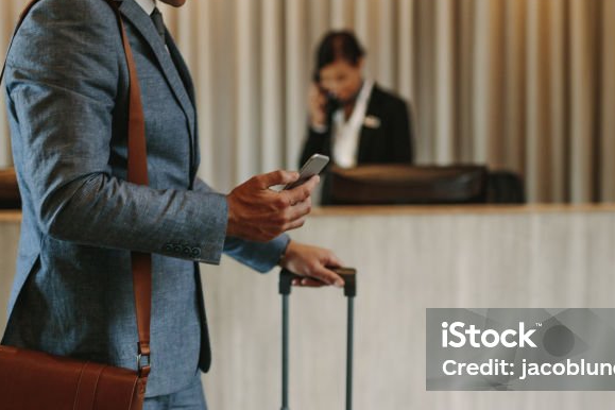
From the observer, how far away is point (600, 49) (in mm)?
6385

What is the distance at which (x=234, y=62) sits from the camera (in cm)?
603

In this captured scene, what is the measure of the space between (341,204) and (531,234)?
538 mm

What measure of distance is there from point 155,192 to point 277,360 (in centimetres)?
148

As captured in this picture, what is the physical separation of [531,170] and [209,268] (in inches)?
150

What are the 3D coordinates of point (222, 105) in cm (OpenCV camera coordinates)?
(-47, -55, 605)

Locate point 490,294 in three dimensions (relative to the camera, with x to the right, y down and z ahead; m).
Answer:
(0.49, 0.24, 2.90)

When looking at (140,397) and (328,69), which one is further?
(328,69)

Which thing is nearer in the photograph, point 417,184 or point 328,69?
point 417,184

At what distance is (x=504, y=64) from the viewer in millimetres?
6280

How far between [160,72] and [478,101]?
191 inches

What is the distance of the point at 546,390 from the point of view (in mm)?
2949

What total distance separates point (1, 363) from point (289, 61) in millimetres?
4700

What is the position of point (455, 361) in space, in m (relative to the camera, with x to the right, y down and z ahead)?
(0.40, 0.42, 2.93)

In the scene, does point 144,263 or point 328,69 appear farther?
point 328,69

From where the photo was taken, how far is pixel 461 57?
6233 mm

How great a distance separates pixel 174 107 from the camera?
1556 mm

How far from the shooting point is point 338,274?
1.85 meters

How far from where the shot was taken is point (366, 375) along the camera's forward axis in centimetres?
288

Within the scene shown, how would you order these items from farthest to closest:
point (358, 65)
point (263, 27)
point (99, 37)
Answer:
point (263, 27) > point (358, 65) > point (99, 37)

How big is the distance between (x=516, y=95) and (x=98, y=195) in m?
5.14

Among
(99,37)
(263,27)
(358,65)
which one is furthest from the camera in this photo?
(263,27)

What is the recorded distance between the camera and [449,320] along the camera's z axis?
2.89 meters
